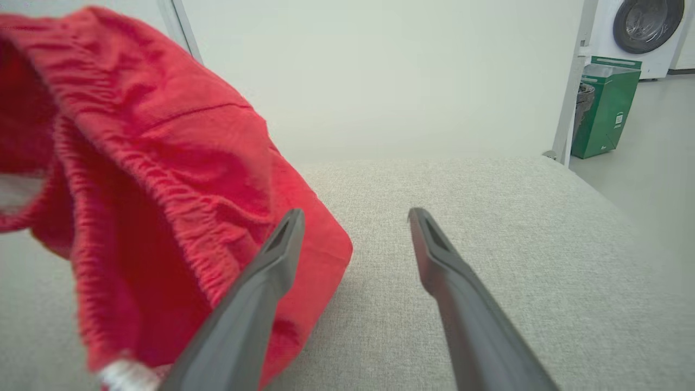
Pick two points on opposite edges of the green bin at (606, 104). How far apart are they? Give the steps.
True span ≈ 38.8 cm
Endpoints: (599, 153), (613, 58)
Span in the image = √((613 − 599)² + (153 − 58)²) = 96 px
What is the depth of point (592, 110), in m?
1.022
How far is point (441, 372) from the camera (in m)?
0.169
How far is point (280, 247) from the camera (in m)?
0.087
